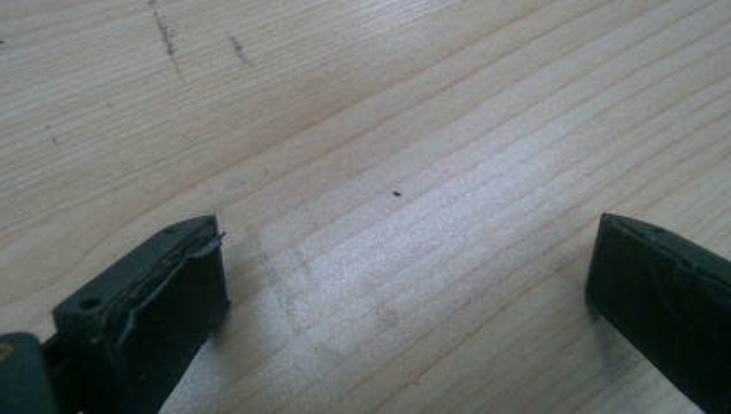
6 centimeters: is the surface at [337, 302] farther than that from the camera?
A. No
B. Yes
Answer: B. Yes
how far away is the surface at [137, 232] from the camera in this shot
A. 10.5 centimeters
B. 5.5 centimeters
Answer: A. 10.5 centimeters
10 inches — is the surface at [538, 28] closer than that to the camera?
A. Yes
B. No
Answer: A. Yes
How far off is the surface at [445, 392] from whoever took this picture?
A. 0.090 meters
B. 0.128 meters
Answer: A. 0.090 meters
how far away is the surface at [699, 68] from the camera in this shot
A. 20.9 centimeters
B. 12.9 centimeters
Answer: B. 12.9 centimeters
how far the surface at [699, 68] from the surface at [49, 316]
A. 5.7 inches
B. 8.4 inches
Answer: B. 8.4 inches
